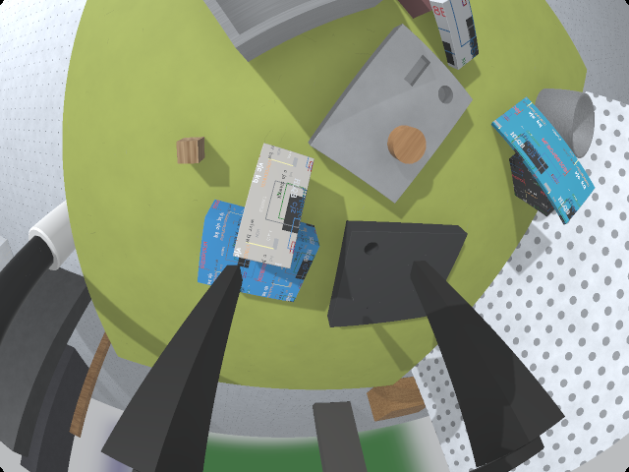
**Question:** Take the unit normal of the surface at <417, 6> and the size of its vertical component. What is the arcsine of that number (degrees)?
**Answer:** 0°

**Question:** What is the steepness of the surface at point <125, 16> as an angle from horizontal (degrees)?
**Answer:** 0°

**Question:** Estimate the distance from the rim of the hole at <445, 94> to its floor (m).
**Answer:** 0.016 metres

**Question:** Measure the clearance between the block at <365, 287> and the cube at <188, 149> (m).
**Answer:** 0.183 metres

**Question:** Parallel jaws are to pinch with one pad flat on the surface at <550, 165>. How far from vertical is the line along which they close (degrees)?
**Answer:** 48°

